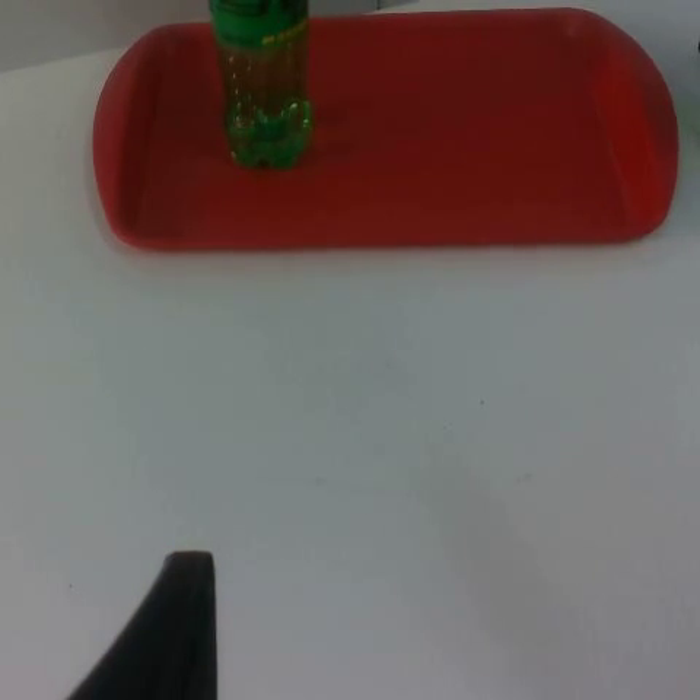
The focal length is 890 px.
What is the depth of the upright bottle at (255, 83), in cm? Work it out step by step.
Physical size ≈ 5.4 cm
Edge pixels: (223, 85), (306, 82)
Apparent size = √((306 - 223)² + (85 - 82)²) = 83 px
Distance = focal length × physical size / apparent size = 890 × 5.4 / 83 = 57.9 cm
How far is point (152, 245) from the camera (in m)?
0.567
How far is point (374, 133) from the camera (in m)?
0.632
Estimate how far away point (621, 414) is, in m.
0.470
